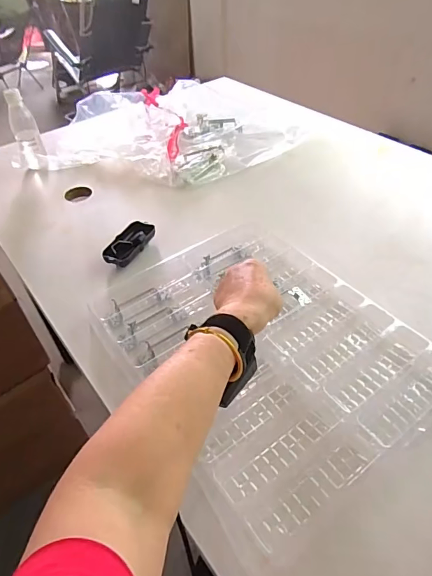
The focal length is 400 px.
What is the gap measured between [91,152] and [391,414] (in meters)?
0.875

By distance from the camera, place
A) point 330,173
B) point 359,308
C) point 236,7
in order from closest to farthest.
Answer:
point 359,308 → point 330,173 → point 236,7

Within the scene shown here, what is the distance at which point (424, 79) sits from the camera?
160.2 cm

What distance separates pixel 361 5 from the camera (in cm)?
160.8

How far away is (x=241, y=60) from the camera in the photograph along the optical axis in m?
2.059

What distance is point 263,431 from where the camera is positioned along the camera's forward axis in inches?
18.73

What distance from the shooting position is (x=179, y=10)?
2.326 meters

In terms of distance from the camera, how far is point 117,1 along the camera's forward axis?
2.033 metres

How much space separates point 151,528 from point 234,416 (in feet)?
0.735

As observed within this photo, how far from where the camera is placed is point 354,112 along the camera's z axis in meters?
1.833

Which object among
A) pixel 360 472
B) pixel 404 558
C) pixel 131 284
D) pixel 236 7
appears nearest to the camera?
pixel 404 558

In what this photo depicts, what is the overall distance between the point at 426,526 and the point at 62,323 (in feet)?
1.715

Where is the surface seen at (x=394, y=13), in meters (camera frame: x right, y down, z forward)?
(0.698, -1.072, 1.563)

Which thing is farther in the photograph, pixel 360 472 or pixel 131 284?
pixel 131 284

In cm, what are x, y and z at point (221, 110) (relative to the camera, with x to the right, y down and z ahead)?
(1.4, -47.8, 107.9)

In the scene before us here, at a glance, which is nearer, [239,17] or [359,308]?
[359,308]

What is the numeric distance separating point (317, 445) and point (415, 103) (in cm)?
167.8

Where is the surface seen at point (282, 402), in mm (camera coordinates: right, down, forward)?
(84, 144, 505)

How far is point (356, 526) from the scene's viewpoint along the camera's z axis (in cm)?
40.4

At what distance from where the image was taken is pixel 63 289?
661mm

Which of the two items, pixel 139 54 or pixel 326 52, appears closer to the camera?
pixel 326 52

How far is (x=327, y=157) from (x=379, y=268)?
1.195 feet

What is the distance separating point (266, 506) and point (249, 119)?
0.939 m
